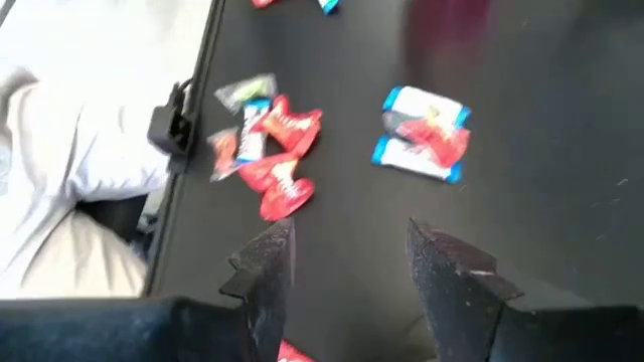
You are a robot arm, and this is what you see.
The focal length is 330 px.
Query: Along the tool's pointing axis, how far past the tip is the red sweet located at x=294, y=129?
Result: 282 millimetres
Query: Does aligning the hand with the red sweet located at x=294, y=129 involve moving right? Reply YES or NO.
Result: NO
